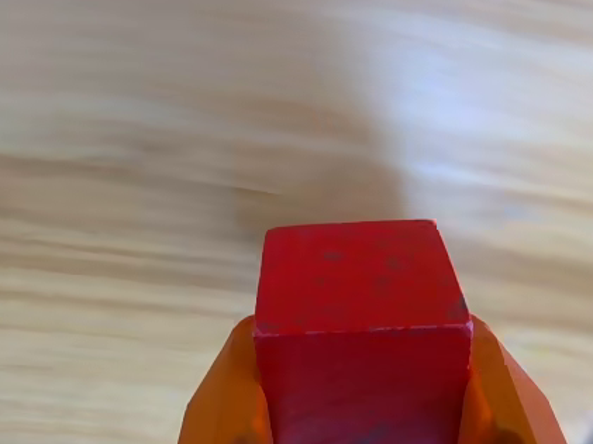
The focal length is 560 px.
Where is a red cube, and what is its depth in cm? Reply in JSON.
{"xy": [362, 319], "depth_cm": 11.1}
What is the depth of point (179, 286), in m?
0.175
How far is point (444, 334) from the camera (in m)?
0.109
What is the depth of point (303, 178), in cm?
15.8
